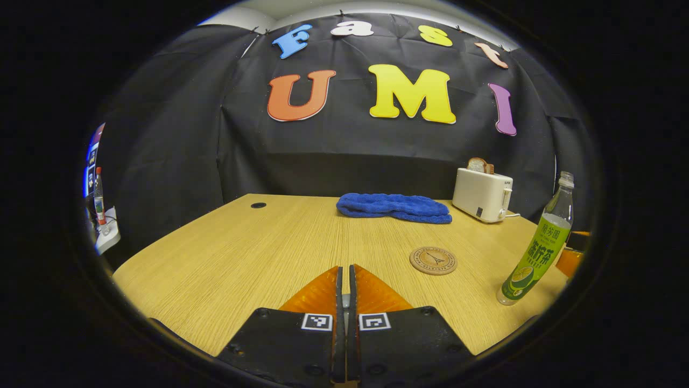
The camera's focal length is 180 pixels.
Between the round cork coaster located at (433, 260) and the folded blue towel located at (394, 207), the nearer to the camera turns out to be the round cork coaster.
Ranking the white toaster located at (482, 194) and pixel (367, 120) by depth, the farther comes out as pixel (367, 120).
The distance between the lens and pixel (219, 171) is 66 cm.
